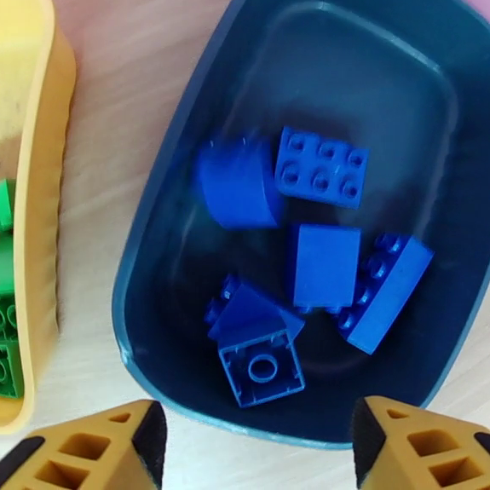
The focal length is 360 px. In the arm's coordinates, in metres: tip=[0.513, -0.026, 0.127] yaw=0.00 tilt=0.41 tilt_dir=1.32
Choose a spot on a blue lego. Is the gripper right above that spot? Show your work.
Blue lego: at (317, 169)
Where the gripper would land: (243, 338)
Offset right in the picture ≈ 0.040 m
Offset up in the picture ≈ 0.078 m
Picture right, in the arm's axes = (cos(yaw), sin(yaw)) = (cos(0.00), sin(0.00)) = (1.000, 0.000)
Picture up, in the arm's axes = (-sin(yaw), cos(yaw)) = (0.000, 1.000)
Move = offset right × picture right + offset up × picture up = 0.040 × (1.000, 0.000) + 0.078 × (0.000, 1.000) = (0.040, 0.078) m
Goal = tip + move = (0.513, -0.026) + (0.040, 0.078) = (0.553, 0.052) m
Distance to move = √(0.040² + 0.078²) = 0.088 m
Lined up (within 0.02 m)? 0.088 ≥ 0.02, so no
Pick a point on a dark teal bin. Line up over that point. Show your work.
Dark teal bin: at (376, 60)
Where the gripper would land: (243, 338)
Offset right in the picture ≈ 0.087 m
Offset up in the picture ≈ 0.152 m
Picture right, in the arm's axes = (cos(yaw), sin(yaw)) = (cos(0.00), sin(0.00)) = (1.000, 0.000)
Picture up, in the arm's axes = (-sin(yaw), cos(yaw)) = (0.000, 1.000)
Move = offset right × picture right + offset up × picture up = 0.087 × (1.000, 0.000) + 0.152 × (0.000, 1.000) = (0.087, 0.152) m
Goal = tip + move = (0.513, -0.026) + (0.087, 0.152) = (0.600, 0.126) m
Distance to move = √(0.087² + 0.152²) = 0.175 m
Lined up before the move (within 0.02 m)? 0.175 ≥ 0.02, so no
